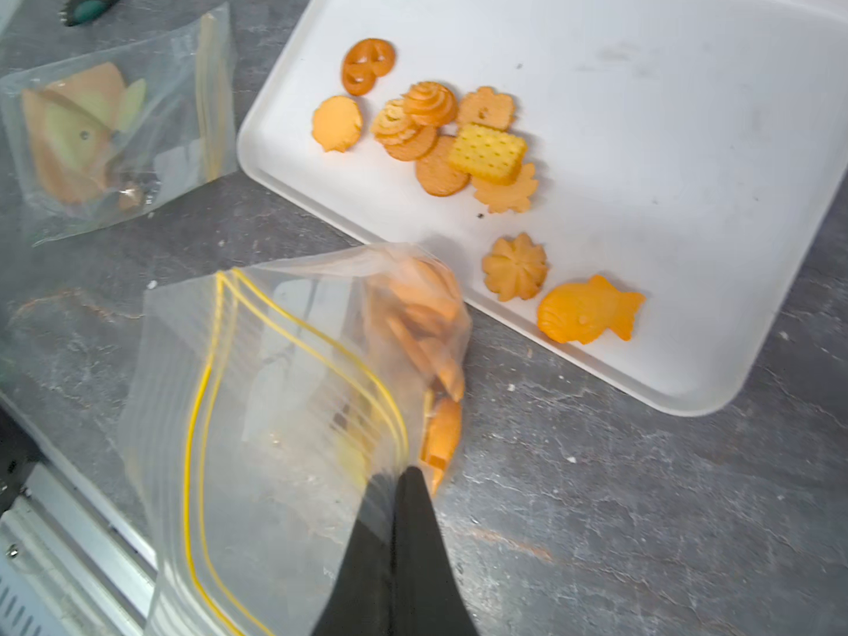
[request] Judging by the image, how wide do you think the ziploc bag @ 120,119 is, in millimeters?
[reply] roughly 204mm
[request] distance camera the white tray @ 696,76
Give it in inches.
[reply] roughly 10.5in
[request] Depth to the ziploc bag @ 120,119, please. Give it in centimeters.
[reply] roughly 37.1cm
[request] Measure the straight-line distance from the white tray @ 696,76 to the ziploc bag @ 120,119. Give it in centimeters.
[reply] roughly 47.5cm
